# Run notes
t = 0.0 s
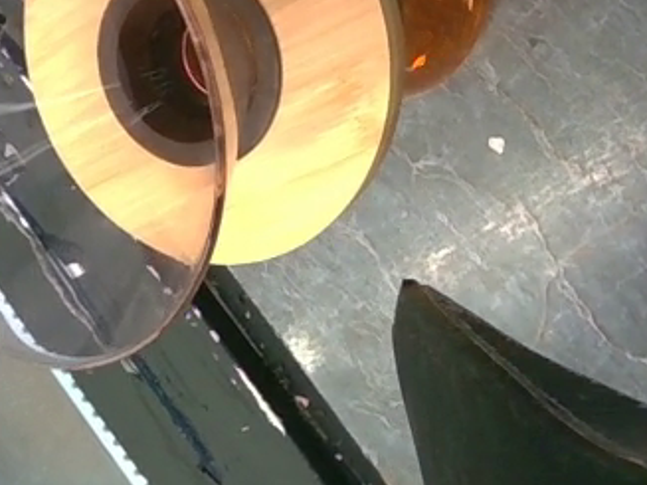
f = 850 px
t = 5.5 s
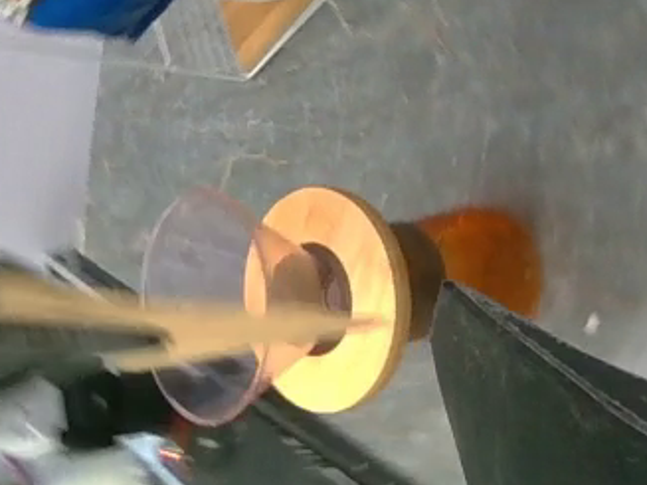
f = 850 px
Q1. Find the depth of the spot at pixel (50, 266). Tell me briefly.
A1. 102.9 cm, roughly.

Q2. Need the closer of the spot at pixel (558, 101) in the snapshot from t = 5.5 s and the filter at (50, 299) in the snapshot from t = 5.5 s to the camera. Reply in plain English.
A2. Going with the filter at (50, 299) in the snapshot from t = 5.5 s.

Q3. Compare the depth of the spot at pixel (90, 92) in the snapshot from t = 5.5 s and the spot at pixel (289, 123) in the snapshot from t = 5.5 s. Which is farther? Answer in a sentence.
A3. The spot at pixel (90, 92) in the snapshot from t = 5.5 s is farther.

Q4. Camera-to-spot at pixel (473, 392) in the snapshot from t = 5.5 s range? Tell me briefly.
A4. Close to 13.3 cm.

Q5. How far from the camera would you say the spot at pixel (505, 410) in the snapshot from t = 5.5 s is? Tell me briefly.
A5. Roughly 12.1 cm.

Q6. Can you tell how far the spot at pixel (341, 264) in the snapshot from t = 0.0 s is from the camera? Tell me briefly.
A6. 40.6 cm from the camera.

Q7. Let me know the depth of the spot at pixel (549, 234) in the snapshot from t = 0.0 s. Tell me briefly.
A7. Close to 36.0 cm.

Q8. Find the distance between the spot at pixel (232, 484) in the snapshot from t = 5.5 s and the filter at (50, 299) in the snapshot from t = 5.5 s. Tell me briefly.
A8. 56.2 cm or so.

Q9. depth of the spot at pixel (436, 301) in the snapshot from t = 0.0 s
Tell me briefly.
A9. Roughly 13.8 cm from the viewpoint.

